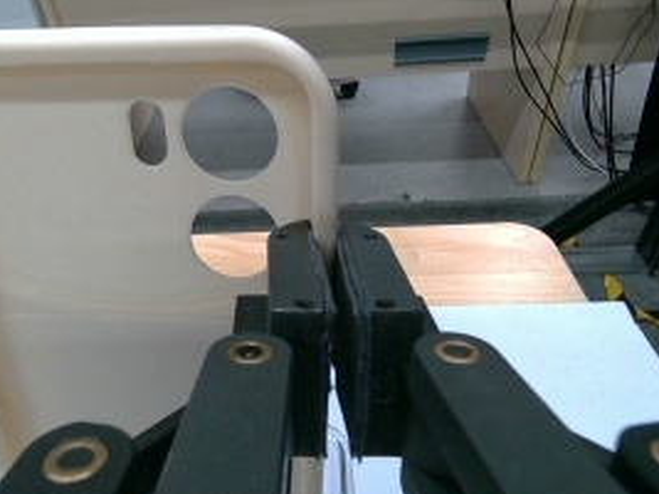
need distance the spot at pixel x=161, y=55 to the phone case @ x=102, y=260
(in mm) A rough figure will do.

39 mm

Given 200 mm, is the phone case @ x=102, y=260 nearer the camera than that?

yes

Pick the nearer of the spot at pixel x=642, y=62 and the spot at pixel x=30, y=305.

the spot at pixel x=30, y=305

What's the depth of the spot at pixel x=161, y=55 in this frame? (in mm) A rough figure will do.

78 mm

Find the distance between the spot at pixel x=312, y=18 and the camera. (in mm) A rough figure will do.

1196 mm

depth from camera for the spot at pixel x=102, y=235
(in mm) A rough figure will do.

93 mm

How far is it from the spot at pixel x=102, y=235 over to the spot at pixel x=642, y=62? (in mm) A rough figure will do.

1523 mm

